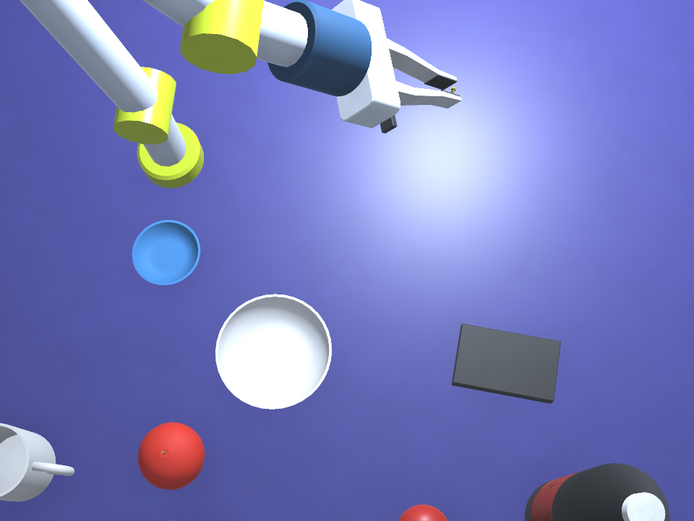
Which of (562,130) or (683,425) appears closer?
(683,425)

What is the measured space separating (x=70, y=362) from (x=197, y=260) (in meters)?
0.197

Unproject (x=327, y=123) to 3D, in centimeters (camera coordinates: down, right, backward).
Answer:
(-18.0, -2.6, -114.6)

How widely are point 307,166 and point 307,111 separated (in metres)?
0.079

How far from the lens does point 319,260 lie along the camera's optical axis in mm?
1089

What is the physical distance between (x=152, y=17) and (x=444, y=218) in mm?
493

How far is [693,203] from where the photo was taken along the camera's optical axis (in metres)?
1.099

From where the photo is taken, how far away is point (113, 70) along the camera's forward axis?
0.882 metres

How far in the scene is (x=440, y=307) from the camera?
42.02 inches

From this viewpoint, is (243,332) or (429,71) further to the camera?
(243,332)

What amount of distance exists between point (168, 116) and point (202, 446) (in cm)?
37.4

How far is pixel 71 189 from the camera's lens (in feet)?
3.698

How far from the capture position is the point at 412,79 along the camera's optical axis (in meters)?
1.162

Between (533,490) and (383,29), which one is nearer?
(383,29)

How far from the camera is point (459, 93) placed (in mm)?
1154

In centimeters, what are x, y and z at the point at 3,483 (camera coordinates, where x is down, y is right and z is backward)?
(25.9, -40.0, -101.4)

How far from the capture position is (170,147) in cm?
105.4
